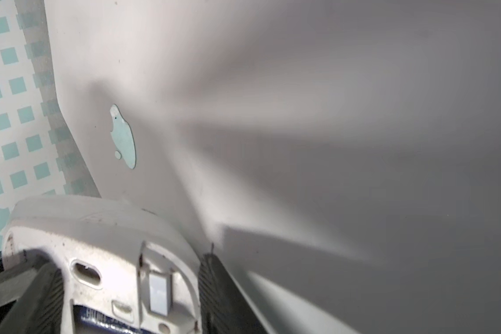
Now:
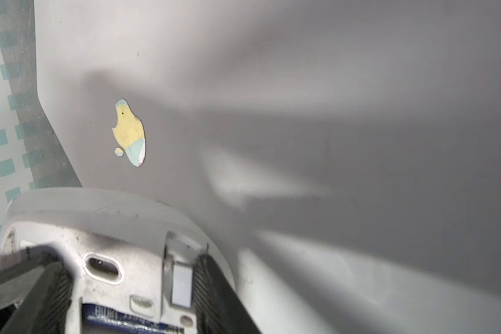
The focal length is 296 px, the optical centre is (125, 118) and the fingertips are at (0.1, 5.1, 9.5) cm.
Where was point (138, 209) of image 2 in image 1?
[119, 217]
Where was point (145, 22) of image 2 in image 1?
[120, 31]
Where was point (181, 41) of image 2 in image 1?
[148, 49]
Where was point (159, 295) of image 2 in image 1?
[136, 301]
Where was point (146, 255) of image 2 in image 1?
[122, 263]
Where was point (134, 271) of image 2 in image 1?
[113, 277]
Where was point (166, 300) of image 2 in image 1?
[144, 307]
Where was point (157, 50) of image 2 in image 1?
[133, 59]
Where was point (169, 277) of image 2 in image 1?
[146, 284]
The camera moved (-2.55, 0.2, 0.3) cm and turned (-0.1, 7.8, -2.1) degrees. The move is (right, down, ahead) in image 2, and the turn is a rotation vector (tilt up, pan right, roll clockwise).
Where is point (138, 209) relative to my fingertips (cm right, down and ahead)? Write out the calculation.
In image 1: (119, 217)
Lens distortion: small
With the camera's turn undone = (119, 217) rotated by (0.1, -7.8, 2.1) degrees = (75, 217)
Shift in x = 75 - 138 = -63 px
Pixels from centre = 75 - 125 = -50 px
Depth = (focal length * move right - pixels from centre * move ahead) / shift = (296 * (-2.55) - (-50) * 0.3) / (-63) = (-754.8 - (-15)) / (-63) = -739.8 / (-63) = 11.7 cm
Right of the camera ~ 0.5 cm
Down from the camera ~ 3.4 cm
From the fingertips = (right, down, depth) - fingertips = (0.5, 3.4, 11.7) - (0.1, 5.1, 9.5) = (0.4, -1.7, 2.2) cm
Between the fingers? no
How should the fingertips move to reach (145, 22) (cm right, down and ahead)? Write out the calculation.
In image 1: (120, 31)
Lens distortion: small
With the camera's turn undone = (120, 31) rotated by (0.1, -7.8, 2.1) degrees = (83, 29)
Shift in x = 83 - 145 = -62 px
Pixels from centre = 83 - 125 = -42 px
Depth = (focal length * move right - pixels from centre * move ahead) / shift = (296 * (-2.55) - (-42) * 0.3) / (-62) = (-754.8 - (-12.6)) / (-62) = -742.2 / (-62) = 12.0 cm
Right of the camera ~ 0.8 cm
Down from the camera ~ -3.6 cm
From the fingertips = (right, down, depth) - fingertips = (0.8, -3.6, 12.0) - (0.1, 5.1, 9.5) = (0.7, -8.7, 2.5) cm
Between the fingers? no
